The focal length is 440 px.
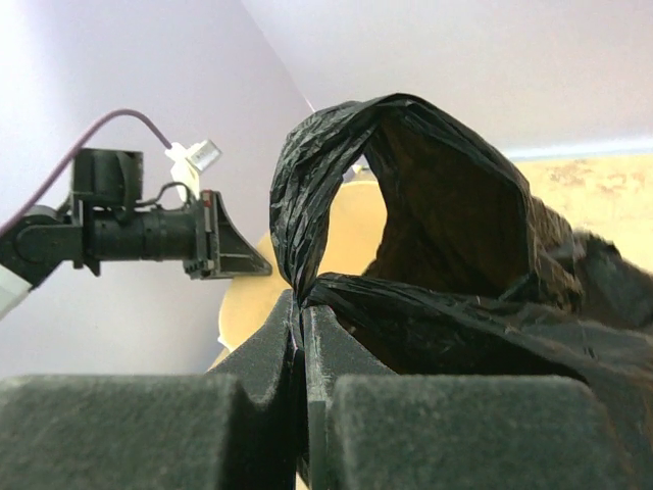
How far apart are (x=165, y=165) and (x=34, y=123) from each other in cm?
22.1

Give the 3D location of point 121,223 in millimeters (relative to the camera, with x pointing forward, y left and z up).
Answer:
(433, 205, 22)

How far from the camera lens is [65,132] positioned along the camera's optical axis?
71.4 centimetres

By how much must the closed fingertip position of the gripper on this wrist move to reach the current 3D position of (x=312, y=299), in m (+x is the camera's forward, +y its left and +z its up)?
(-0.019, -0.004, 0.002)

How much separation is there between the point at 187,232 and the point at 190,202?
4.2 centimetres

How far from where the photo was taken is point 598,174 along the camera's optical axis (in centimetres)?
66.9

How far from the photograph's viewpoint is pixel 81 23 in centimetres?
71.3

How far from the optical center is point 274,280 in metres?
0.523

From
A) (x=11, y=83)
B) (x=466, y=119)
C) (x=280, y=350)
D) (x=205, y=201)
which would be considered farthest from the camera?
(x=466, y=119)

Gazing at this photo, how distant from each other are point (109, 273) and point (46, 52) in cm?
37.5

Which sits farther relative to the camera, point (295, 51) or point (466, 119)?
point (295, 51)

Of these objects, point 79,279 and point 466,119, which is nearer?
point 79,279

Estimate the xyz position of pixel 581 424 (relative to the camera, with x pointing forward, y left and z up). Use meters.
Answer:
(0.033, -0.019, -0.013)

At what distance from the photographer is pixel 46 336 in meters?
0.724

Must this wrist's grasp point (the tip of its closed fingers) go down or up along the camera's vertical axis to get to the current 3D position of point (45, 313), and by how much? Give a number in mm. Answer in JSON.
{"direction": "down", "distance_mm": 98}

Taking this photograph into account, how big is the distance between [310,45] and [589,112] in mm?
512

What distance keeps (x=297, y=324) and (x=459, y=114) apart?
78.7 centimetres

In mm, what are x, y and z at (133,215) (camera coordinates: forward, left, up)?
(437, 195, 29)

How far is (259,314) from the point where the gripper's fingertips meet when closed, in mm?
387

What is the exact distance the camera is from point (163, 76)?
81.1cm

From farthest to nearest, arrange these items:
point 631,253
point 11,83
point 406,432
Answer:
1. point 11,83
2. point 631,253
3. point 406,432

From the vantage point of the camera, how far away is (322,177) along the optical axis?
5.09 inches

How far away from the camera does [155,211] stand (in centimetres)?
45.8

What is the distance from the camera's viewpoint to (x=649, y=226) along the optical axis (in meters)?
0.565

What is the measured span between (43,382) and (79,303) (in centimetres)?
83.5

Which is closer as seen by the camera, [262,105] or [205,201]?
[205,201]

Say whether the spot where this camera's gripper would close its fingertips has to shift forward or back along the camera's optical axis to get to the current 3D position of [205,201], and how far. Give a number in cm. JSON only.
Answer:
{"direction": "forward", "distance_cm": 33.0}
